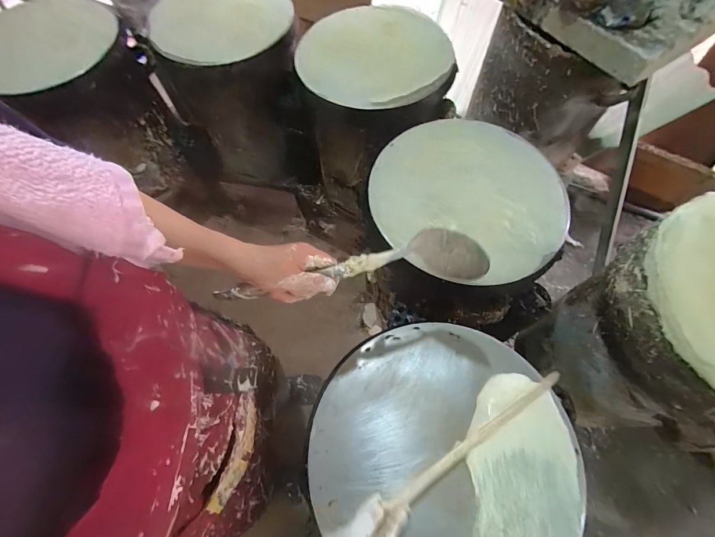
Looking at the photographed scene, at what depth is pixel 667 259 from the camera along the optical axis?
560mm

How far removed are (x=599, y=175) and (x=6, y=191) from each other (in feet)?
6.52

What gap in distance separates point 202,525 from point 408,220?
0.57 metres

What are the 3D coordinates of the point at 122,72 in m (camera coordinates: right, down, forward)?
(-0.720, -0.599, 1.072)

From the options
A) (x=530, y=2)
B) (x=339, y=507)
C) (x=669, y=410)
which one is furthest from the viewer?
(x=530, y=2)

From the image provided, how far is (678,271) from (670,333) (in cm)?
9.9

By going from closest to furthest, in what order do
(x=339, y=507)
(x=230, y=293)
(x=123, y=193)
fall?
(x=123, y=193) < (x=230, y=293) < (x=339, y=507)

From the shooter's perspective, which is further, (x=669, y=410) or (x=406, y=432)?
(x=669, y=410)

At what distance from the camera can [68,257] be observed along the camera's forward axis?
20.6cm

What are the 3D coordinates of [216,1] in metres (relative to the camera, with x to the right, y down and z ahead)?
(-0.423, -0.799, 1.050)

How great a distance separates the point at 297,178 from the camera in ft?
4.24

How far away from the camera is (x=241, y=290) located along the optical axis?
0.43m

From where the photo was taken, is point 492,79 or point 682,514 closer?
point 492,79

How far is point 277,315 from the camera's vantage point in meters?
1.31

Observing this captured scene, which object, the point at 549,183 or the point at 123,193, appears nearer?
the point at 123,193

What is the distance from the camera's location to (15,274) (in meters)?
0.18

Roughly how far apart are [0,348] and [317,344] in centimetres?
118.8

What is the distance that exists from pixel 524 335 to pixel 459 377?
1.758ft

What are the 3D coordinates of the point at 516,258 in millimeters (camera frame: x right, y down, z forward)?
(288, -17, 634)

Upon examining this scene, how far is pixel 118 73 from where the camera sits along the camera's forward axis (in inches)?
42.27

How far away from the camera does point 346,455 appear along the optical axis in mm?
516

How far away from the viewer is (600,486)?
117.5 centimetres

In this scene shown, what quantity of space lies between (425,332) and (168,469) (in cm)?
41.6
